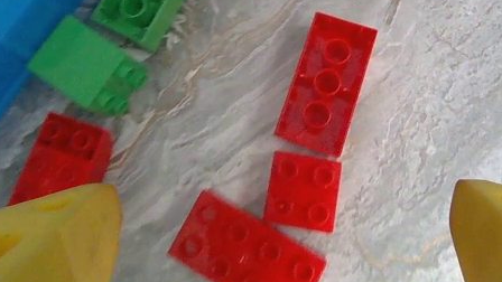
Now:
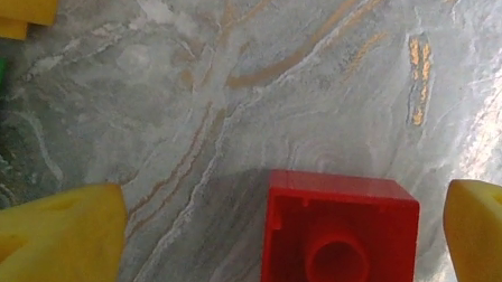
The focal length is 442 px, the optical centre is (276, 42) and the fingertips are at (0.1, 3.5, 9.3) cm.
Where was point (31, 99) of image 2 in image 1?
out of view
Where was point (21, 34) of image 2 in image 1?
out of view
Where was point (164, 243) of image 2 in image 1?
[256, 50]
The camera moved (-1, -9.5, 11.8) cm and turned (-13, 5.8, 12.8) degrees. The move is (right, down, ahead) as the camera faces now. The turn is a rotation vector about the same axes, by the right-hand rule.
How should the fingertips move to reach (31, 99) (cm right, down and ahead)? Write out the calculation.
In image 1: out of view, so can't triangulate
Depth ≈ 11.4 cm
Right of the camera = (x - centre x) · depth / focal length = (31 - 276) · 11.4 / 442 = -6.3 cm
Down from the camera = (y - centre y) · depth / focal length = (99 - 42) · 11.4 / 442 = 1.5 cm
Offset = (right, down, depth) - fingertips = (-6.3, 1.5, 11.4) - (0.1, 3.5, 9.3) = (-6.4, -2.0, 2.1) cm
Would the fingertips close on that exact spot? no
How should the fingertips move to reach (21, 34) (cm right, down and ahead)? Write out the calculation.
In image 1: out of view, so can't triangulate
Depth ≈ 10.8 cm
Right of the camera = (x - centre x) · depth / focal length = (21 - 276) · 10.8 / 442 = -6.2 cm
Down from the camera = (y - centre y) · depth / focal length = (34 - 42) · 10.8 / 442 = -0.2 cm
Offset = (right, down, depth) - fingertips = (-6.2, -0.2, 10.8) - (0.1, 3.5, 9.3) = (-6.3, -3.7, 1.5) cm
Would the fingertips close on that exact spot? no
